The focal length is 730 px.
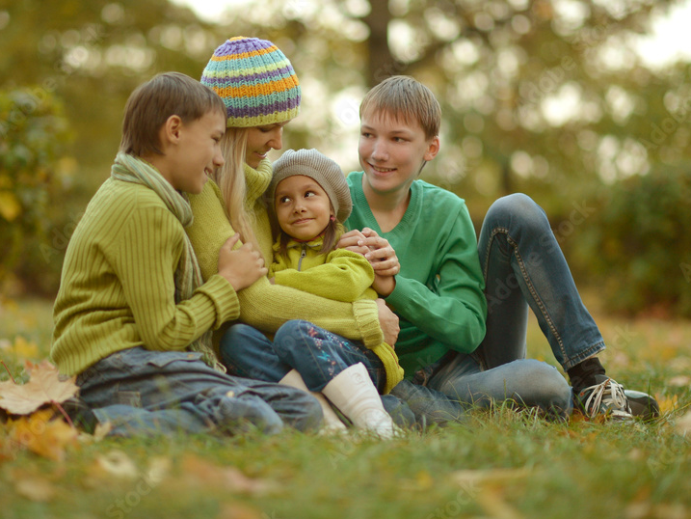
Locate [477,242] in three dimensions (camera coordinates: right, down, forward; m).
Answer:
(0.53, -0.07, 2.95)

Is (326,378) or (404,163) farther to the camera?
(404,163)

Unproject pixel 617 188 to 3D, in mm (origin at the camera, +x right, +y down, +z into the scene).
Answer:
(3018, -791, 8284)

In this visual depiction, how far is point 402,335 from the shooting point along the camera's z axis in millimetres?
2823

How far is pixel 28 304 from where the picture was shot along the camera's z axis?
7.92 m

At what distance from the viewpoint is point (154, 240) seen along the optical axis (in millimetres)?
2161

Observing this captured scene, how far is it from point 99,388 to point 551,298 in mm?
1624

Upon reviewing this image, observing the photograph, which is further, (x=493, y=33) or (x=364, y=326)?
(x=493, y=33)

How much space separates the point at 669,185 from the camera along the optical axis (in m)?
7.96

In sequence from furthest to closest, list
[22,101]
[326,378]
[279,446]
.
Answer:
[22,101], [326,378], [279,446]

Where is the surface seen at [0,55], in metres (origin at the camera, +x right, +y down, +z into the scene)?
(-4.12, -2.43, 8.46)

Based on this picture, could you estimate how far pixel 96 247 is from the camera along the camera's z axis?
2191 millimetres

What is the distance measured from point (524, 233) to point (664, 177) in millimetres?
6092

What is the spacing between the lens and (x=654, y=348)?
474 cm

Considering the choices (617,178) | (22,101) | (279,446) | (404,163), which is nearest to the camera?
(279,446)

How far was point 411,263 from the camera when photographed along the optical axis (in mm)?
2869

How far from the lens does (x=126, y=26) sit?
30.1 feet

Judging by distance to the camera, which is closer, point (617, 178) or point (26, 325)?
point (26, 325)

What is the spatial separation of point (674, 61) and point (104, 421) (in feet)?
38.0

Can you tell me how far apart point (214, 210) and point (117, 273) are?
1.41 ft

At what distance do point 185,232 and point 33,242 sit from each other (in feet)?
20.7

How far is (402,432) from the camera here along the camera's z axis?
2201mm

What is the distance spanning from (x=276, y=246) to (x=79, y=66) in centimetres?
883
